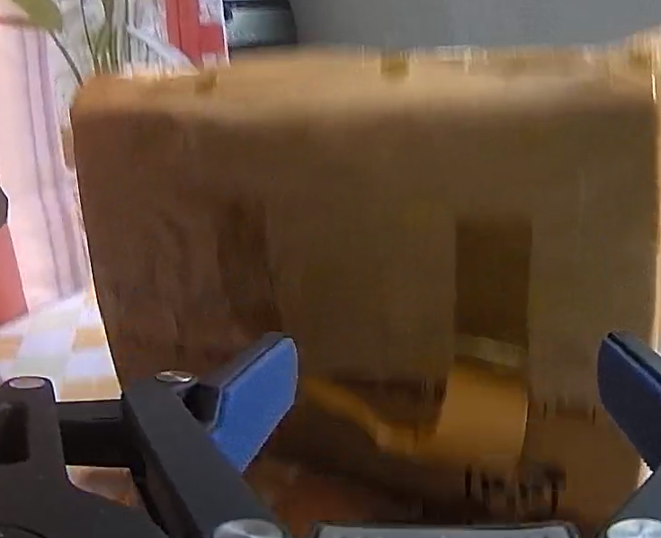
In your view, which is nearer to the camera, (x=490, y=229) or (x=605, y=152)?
(x=605, y=152)

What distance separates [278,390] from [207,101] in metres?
0.181

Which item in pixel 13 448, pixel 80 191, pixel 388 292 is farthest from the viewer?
pixel 80 191

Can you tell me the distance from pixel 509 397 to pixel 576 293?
44mm

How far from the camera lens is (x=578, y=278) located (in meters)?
0.224

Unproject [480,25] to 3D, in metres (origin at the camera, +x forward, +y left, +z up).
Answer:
(1.384, -0.323, 0.533)

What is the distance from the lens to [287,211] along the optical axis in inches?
10.74

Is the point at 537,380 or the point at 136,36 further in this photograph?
the point at 136,36

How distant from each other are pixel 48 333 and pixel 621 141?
55.9cm

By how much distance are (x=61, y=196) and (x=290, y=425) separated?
525 millimetres

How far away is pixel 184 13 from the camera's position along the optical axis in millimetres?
843

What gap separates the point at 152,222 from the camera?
1.048 feet

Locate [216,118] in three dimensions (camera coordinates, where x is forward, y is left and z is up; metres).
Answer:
(0.272, 0.048, 0.061)

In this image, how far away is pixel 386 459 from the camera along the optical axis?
29.8 cm

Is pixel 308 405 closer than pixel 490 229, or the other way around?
pixel 490 229

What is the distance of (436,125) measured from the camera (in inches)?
8.85

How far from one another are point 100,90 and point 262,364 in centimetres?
25.6

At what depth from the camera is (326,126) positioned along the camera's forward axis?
0.246 metres

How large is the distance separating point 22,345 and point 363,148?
0.475 metres

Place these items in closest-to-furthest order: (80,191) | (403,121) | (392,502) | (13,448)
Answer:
(13,448)
(403,121)
(392,502)
(80,191)

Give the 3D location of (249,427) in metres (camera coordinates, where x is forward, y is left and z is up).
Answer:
(0.110, 0.014, -0.027)

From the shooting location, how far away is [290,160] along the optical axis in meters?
0.262

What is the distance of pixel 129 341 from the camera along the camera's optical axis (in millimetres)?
364
